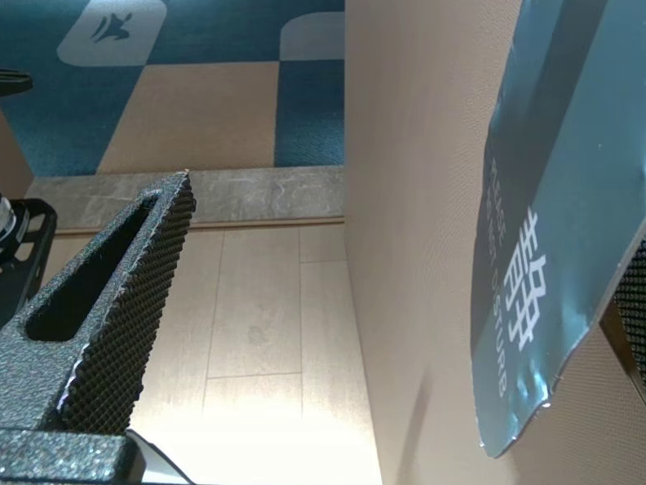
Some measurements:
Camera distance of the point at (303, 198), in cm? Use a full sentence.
The estimated depth of the point at (303, 198) from the camera is 153.6 cm.

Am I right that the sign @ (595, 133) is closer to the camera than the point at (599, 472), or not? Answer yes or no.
yes

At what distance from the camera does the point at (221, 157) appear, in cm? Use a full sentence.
The camera sees the point at (221, 157) at a depth of 169.5 cm.

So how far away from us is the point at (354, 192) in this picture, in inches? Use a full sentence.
Along the camera's viewing axis, the point at (354, 192) is 41.6 in out.

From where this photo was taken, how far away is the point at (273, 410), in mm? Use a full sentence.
In camera coordinates, the point at (273, 410) has a depth of 1084 mm.

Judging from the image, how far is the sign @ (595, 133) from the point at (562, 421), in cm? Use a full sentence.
Between the sign @ (595, 133) and the point at (562, 421), the distance is 17.1 cm.

